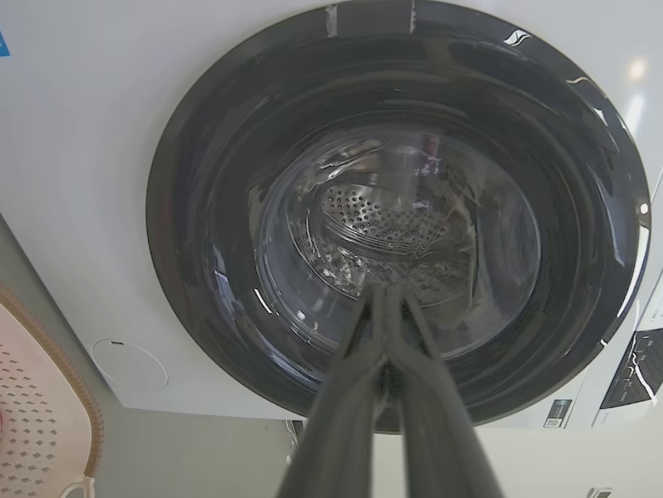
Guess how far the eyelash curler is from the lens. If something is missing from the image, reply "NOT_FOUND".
NOT_FOUND
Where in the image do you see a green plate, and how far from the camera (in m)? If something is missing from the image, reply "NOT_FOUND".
NOT_FOUND
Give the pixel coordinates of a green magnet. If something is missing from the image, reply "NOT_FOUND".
NOT_FOUND
how far is it the basket seen at (25, 380) to the spot at (262, 185)
If something is missing from the image, reply "NOT_FOUND".
0.274 metres
